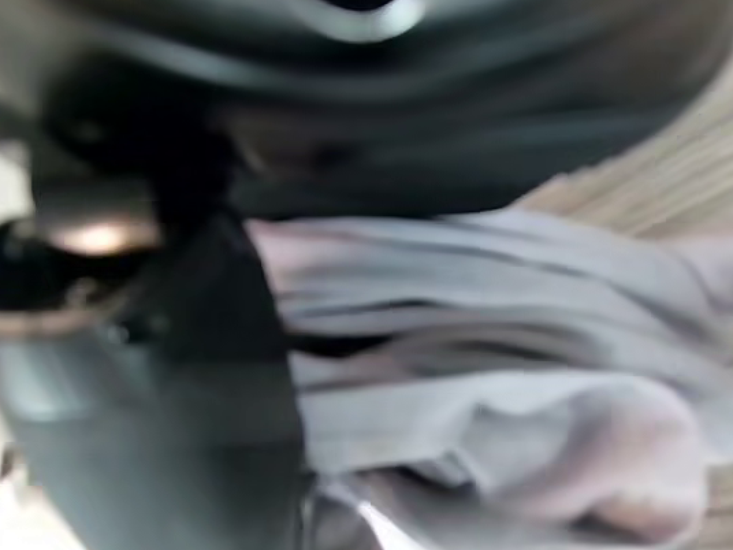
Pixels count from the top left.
Input: At what distance from the camera does pixel x=240, y=25 appear? (Unit: cm)
Output: 4.8 cm
Input: Please tell me the depth of pixel x=717, y=127 as seen from the camera. (Unit: cm)
Output: 65.1 cm
Input: Can you tell me whether pixel x=501, y=253 or pixel x=308, y=130 is closer to the camera?
Output: pixel x=308, y=130
